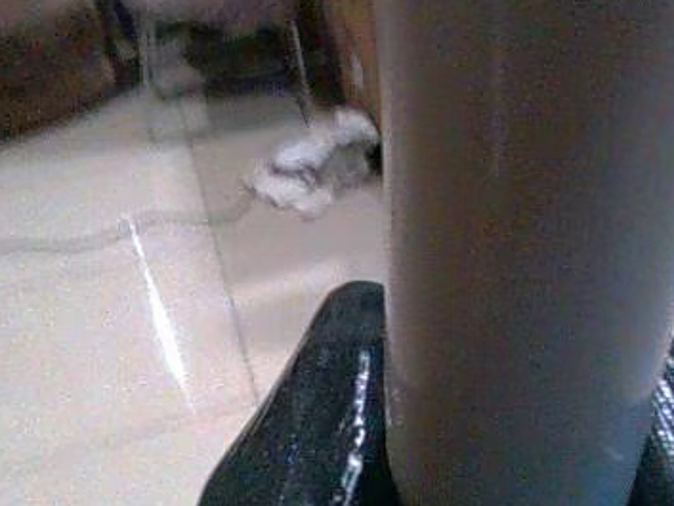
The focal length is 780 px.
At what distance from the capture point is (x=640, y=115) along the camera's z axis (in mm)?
55

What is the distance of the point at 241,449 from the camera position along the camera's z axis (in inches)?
3.09

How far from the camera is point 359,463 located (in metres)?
0.065

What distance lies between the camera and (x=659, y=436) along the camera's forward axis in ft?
0.218

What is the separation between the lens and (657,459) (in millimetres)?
66
